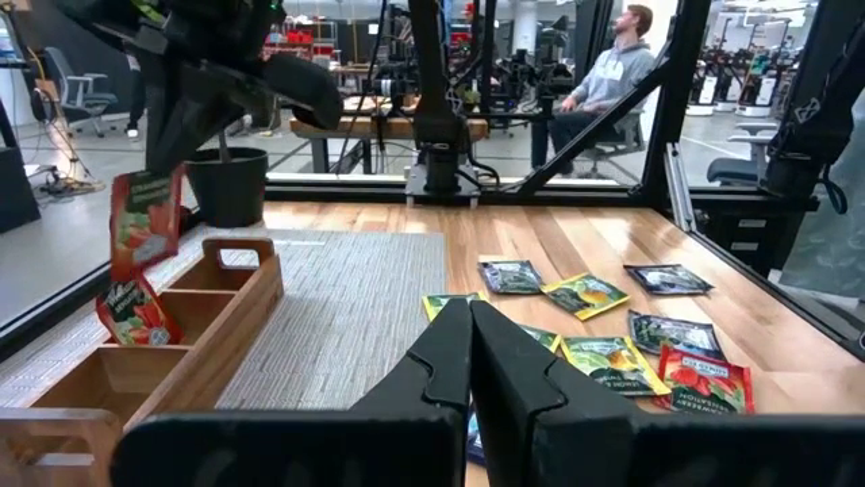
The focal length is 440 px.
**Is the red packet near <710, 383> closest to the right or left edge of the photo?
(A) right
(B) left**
A

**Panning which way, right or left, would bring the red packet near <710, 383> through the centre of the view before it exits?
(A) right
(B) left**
A

